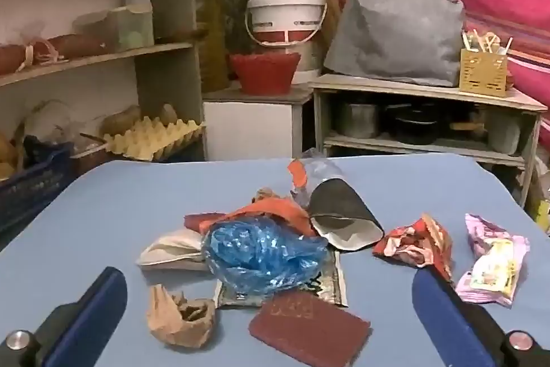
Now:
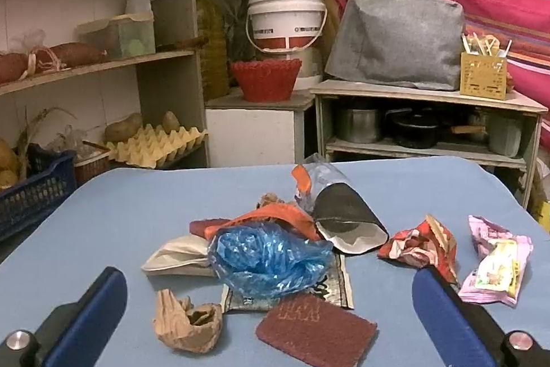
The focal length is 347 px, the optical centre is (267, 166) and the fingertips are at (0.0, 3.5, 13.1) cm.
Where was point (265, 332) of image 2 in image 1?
[258, 328]
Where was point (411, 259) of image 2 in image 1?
[406, 257]
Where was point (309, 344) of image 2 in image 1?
[302, 340]
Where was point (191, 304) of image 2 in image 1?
[184, 299]
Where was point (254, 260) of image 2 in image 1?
[247, 255]
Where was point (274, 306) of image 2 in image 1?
[268, 302]
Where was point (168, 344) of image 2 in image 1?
[161, 339]
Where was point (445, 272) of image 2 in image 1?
[442, 270]
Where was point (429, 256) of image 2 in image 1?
[424, 254]
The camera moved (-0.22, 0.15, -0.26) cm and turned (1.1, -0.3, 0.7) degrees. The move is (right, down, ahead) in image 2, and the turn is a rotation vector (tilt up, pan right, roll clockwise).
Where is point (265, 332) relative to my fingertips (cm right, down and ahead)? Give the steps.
Same point in image 1: (258, 328)
Lens distortion: too large to triangulate
Depth by eye ≈ 25.0 cm
Right of the camera ≈ -0.1 cm
Down from the camera ≈ 13.0 cm
From the fingertips = (right, down, depth) - fingertips = (-0.1, 13.0, 25.0) - (0.0, 3.5, 13.1) = (-0.1, 9.5, 11.9) cm
Would the fingertips close on that exact spot? no
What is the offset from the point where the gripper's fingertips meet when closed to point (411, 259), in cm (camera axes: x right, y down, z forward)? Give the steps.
Same point in image 1: (406, 257)
Lens distortion: too large to triangulate
Depth by eye ≈ 31.8 cm
Right of the camera ≈ 14.5 cm
Down from the camera ≈ 9.4 cm
From the fingertips = (right, down, depth) - fingertips = (14.5, 9.4, 31.8) - (0.0, 3.5, 13.1) = (14.5, 5.9, 18.7) cm
Would the fingertips close on that exact spot? no
